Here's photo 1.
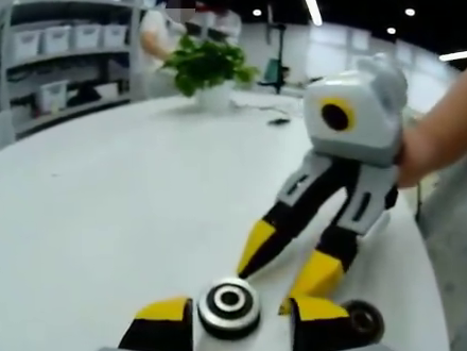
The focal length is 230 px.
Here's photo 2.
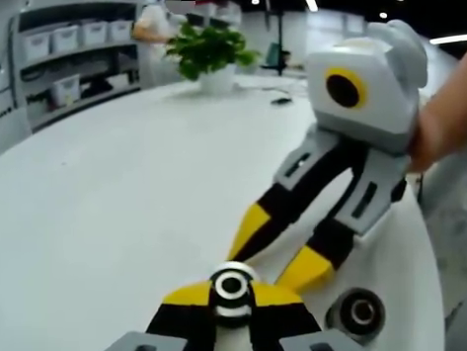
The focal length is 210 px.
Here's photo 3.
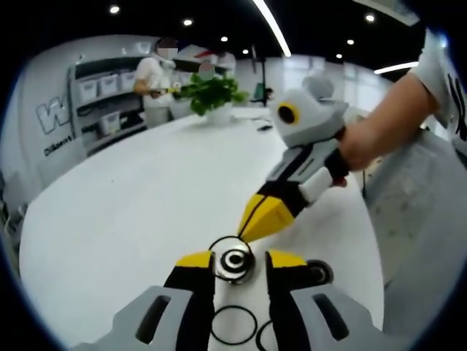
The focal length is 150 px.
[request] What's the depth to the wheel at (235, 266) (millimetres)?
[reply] 135 mm
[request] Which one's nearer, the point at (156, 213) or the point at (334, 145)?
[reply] The point at (334, 145)
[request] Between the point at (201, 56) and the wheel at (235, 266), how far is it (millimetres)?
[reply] 4025 mm
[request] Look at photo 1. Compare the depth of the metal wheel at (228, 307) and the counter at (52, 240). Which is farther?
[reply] The counter
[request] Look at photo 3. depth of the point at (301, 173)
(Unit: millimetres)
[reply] 134 mm
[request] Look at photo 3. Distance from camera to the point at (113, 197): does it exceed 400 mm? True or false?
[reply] False
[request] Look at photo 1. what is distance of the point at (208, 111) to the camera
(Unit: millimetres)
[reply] 840 mm
